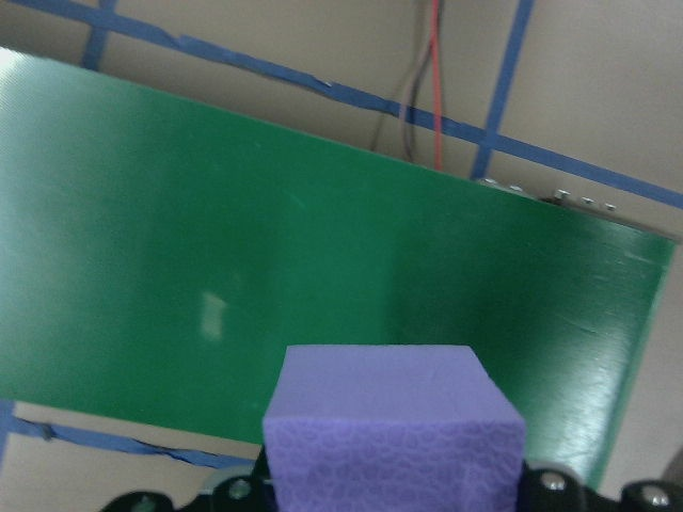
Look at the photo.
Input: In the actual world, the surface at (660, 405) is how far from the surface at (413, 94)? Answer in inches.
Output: about 11.2 inches
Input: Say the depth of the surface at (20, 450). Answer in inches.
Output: about 11.4 inches
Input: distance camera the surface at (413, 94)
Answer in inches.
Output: about 11.9 inches
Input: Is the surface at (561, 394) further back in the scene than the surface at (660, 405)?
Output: nope
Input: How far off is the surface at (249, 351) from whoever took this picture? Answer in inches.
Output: about 9.3 inches
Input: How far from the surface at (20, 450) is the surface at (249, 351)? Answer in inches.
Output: about 6.7 inches
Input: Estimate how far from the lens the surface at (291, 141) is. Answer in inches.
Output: about 8.9 inches
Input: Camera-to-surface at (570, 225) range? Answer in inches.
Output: about 9.7 inches
